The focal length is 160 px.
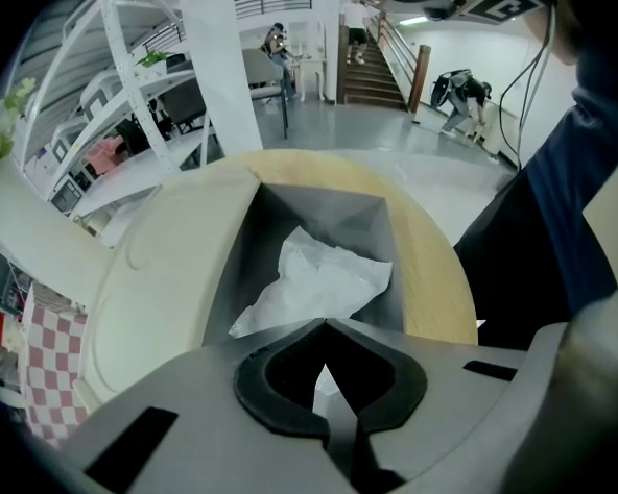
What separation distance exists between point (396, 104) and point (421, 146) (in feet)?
5.388

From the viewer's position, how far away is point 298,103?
201.7 centimetres

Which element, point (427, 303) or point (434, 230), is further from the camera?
point (434, 230)

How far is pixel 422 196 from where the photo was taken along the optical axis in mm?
900

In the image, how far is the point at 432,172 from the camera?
101.6 centimetres

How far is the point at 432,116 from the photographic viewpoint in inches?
53.04

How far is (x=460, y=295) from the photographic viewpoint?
0.485ft

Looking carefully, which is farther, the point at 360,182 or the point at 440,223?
the point at 440,223

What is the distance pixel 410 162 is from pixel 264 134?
57.49 inches

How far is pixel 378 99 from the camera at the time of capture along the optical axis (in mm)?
1890

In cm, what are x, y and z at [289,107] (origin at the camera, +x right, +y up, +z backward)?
(-33.1, 210.7, -190.8)

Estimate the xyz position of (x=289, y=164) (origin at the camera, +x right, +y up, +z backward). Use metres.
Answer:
(-0.040, 0.165, -0.290)

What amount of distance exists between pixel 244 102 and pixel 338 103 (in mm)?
2019

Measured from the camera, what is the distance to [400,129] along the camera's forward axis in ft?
4.682

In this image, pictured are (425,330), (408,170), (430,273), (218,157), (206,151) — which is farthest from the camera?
(218,157)

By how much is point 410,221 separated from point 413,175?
1157 millimetres

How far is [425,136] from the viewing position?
4.510 feet
